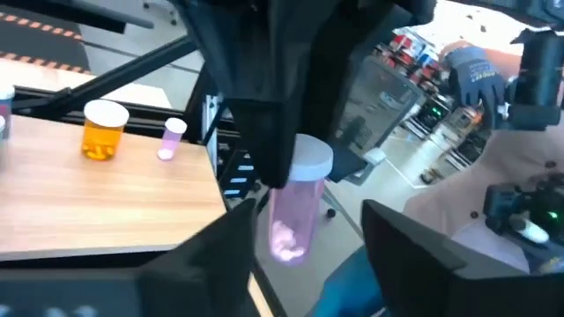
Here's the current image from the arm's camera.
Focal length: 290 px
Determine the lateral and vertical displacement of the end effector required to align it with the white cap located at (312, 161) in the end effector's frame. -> Right: 0.1 cm; up: 1.7 cm
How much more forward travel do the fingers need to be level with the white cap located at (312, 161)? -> 0.9 cm
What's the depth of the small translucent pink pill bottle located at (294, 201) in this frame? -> 12.4 cm
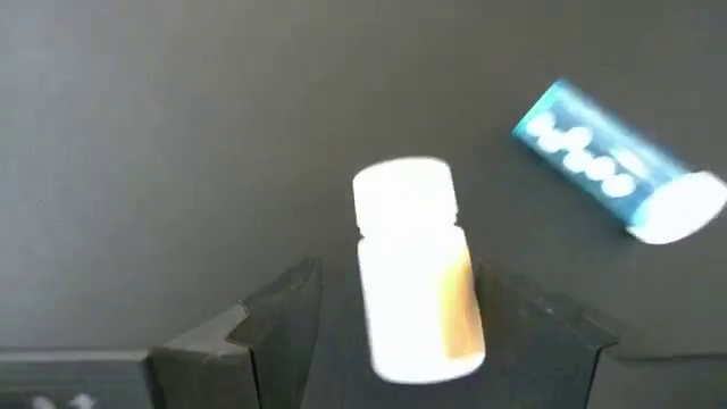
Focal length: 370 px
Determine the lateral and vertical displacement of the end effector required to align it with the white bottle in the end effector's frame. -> Right: 0.3 cm; up: 0.5 cm
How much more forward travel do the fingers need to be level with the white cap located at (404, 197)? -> 0.7 cm
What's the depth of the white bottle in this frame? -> 10.3 cm
